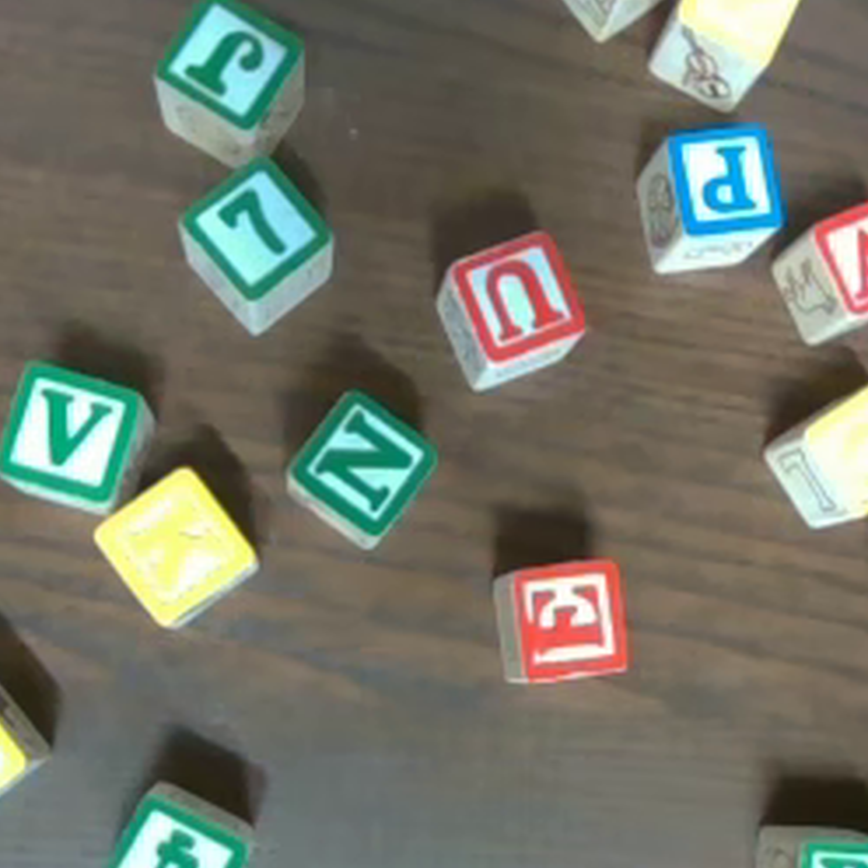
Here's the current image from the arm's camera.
Query: Work out how far the green block near x=358, y=470 is from the camera's viewpoint. Roughly is fine. Tell me briefly.
Result: I'd say 30 centimetres.
Query: Tell me if the yellow block near x=180, y=554 is wider than 1.7 centimetres. (Y/N)
Result: Y
Query: I'd like to know the width of the green block near x=358, y=470. Roughly is fine. Tell me briefly.
Result: Around 3 centimetres, I'd say.
Query: Roughly how far is the yellow block near x=180, y=554 from the green block near x=358, y=470 in the actual scene? Roughly is fine. Tell me briefly.
Result: It's about 5 centimetres.
Query: The red-lettered cube near x=561, y=610: how wide? Roughly is fine. Tell me briefly.
Result: I'd estimate 3 centimetres.
